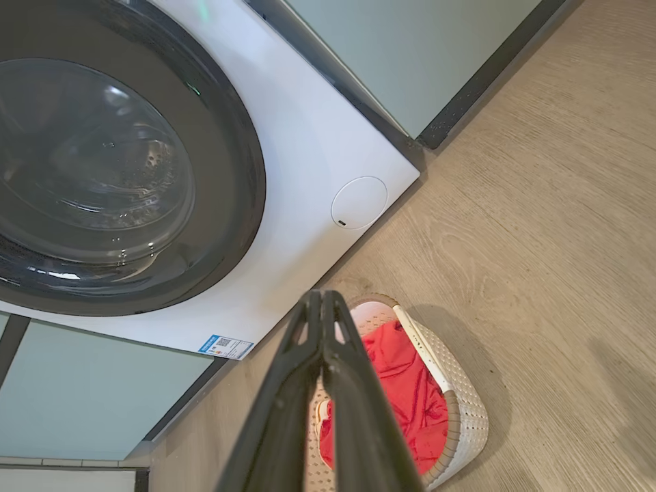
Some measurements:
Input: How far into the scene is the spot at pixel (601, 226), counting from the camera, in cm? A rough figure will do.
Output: ~43cm
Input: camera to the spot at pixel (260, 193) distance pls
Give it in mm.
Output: ~499mm
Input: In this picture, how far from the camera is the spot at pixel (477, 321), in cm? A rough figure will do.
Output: ~49cm
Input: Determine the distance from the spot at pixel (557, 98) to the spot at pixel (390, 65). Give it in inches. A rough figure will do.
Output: ~11in
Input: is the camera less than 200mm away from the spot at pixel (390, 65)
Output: nope
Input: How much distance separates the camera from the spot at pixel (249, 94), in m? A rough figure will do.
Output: ~0.45m
